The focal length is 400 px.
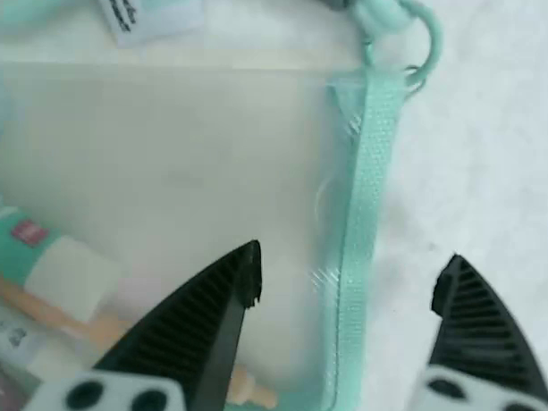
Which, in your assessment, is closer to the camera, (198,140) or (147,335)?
(147,335)

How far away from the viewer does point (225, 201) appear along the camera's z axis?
0.175 metres

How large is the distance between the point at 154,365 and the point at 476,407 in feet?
0.206

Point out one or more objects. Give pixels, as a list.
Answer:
- white-ended tube [69,272]

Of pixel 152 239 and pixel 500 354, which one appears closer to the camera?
pixel 500 354

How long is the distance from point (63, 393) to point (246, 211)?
0.360ft

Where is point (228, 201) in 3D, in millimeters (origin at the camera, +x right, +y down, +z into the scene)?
(-20, -2, 175)

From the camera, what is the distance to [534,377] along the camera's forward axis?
3.05 inches

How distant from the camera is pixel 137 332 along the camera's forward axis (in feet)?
0.300

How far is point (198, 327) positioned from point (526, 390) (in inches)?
2.71

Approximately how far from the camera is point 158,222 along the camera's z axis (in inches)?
7.02

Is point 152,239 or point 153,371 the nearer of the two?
point 153,371

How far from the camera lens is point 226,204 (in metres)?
0.175

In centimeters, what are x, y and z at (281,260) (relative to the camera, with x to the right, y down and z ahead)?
(0.3, 2.5, 18.1)

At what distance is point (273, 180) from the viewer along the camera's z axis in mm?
171

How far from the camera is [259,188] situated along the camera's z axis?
173 mm

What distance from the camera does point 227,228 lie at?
178 mm

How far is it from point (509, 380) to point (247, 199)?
0.387 ft
